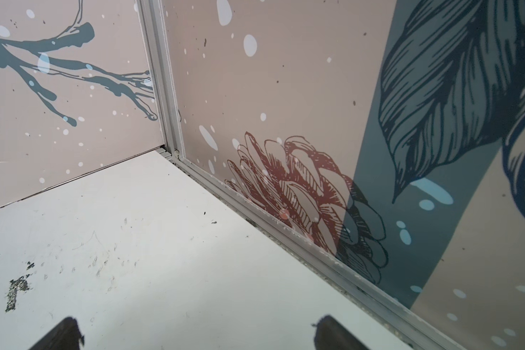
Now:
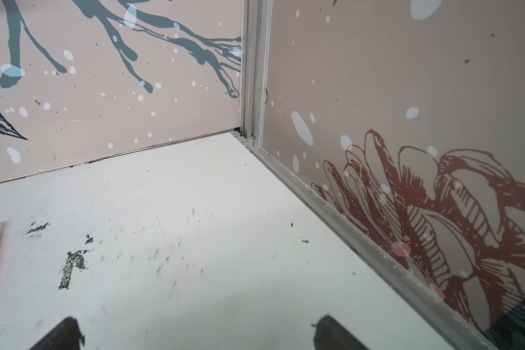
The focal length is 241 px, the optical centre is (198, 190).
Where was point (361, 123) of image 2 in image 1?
[240, 127]
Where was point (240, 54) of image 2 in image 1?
[151, 84]
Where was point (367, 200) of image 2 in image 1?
[258, 183]
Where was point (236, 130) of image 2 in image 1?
[161, 147]
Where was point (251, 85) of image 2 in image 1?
[166, 108]
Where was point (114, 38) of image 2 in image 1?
[30, 83]
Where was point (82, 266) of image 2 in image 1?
[26, 288]
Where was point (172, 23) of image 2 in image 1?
[84, 65]
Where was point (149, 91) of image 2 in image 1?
[73, 124]
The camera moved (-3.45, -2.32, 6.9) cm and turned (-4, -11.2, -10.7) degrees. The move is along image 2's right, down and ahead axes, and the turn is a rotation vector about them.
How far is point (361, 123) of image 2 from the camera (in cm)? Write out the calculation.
In image 1: (240, 127)
Lens distortion: small
Without the rotation = (240, 127) rotated by (4, 11.2, 10.7) degrees = (306, 119)
Parallax in x = 306 - 361 = -55 px
Pixels from centre = 306 - 198 = 108 px
Depth = (focal length * move right - pixels from centre * move ahead) / parallax = (241 * (-3.45) - 108 * 6.9) / (-55) = (-831.45 - 745.2) / (-55) = -1576.65 / (-55) = 28.7 cm
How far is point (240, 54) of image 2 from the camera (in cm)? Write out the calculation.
In image 1: (151, 84)
Lens distortion: small, but non-square pixels can throw off triangulation
Depth by eye: about 45.7 cm
